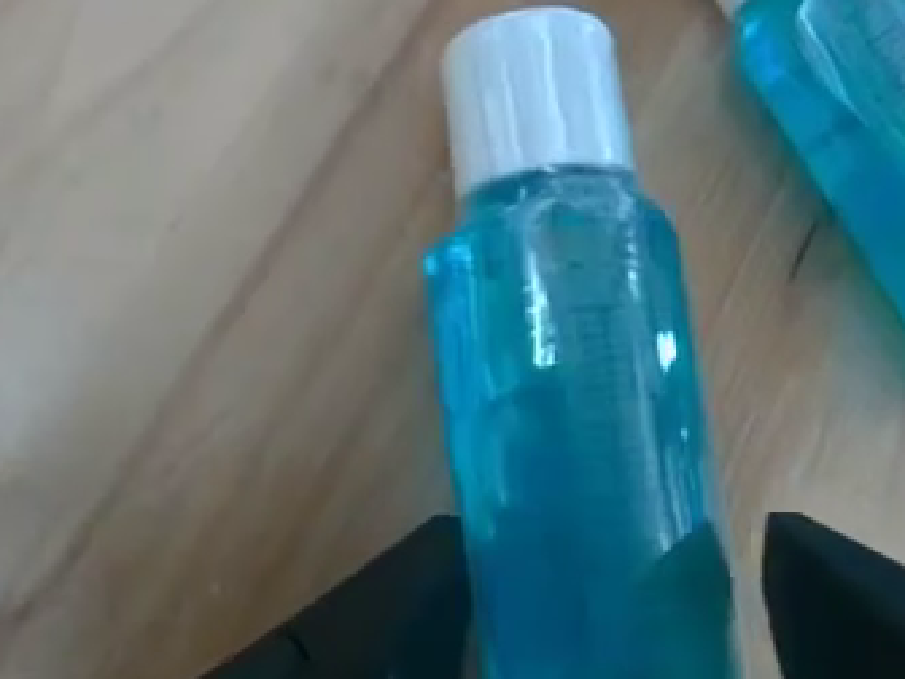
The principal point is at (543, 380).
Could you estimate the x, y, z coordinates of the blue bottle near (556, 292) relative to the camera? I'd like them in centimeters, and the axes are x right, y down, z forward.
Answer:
(0.2, -1.0, 9.6)
